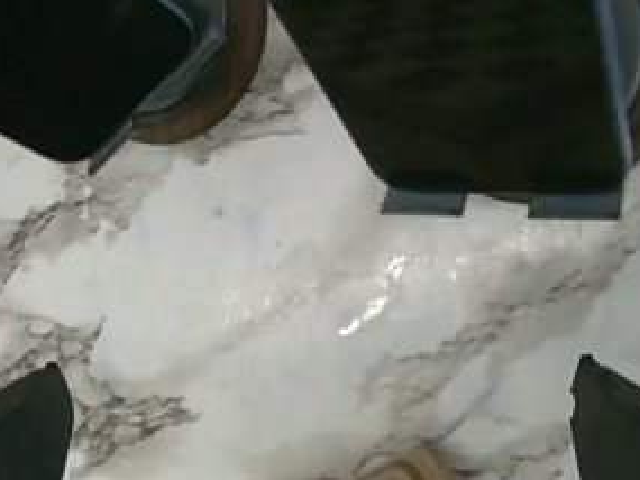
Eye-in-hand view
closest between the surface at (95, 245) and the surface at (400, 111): surface at (400, 111)
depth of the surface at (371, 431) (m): 0.316
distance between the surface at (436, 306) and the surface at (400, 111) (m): 0.101
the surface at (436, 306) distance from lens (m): 0.303
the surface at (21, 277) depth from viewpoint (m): 0.388
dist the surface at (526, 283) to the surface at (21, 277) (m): 0.221
